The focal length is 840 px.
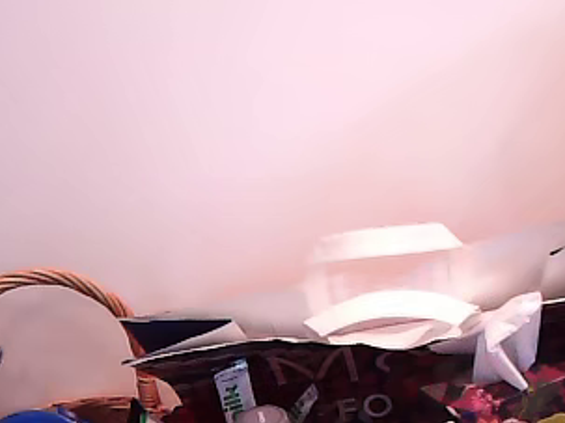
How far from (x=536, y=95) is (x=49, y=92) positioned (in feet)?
1.147

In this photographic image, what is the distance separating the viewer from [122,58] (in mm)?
619

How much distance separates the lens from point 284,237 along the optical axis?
646mm

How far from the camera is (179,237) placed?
65.3cm

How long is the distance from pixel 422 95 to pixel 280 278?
0.177 metres

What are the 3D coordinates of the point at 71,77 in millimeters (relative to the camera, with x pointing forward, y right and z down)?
(625, -149, -95)

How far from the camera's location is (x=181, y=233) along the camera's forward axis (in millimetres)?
652

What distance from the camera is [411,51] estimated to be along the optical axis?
0.599m

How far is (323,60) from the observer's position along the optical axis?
1.988 feet

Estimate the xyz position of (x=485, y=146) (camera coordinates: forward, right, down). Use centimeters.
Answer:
(61.3, 14.9, -4.8)

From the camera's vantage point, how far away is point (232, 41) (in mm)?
608

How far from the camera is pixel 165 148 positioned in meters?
0.634

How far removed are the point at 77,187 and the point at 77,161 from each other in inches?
0.79

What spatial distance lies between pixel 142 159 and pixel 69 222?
77 millimetres

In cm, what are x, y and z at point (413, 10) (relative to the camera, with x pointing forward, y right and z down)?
(59.1, 9.1, -14.0)

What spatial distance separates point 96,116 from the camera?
63.2 centimetres

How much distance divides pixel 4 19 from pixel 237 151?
0.184m

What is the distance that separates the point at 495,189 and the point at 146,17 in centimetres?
27.9
